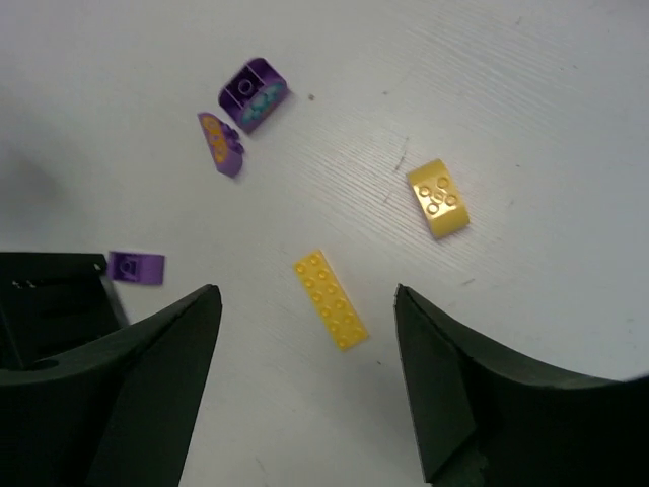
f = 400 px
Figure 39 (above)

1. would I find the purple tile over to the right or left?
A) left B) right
A
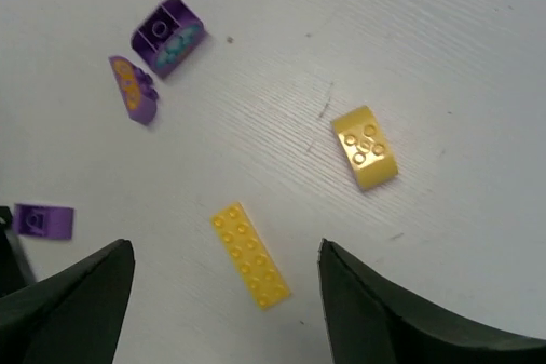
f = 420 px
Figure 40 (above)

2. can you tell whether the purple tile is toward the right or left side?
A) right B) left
B
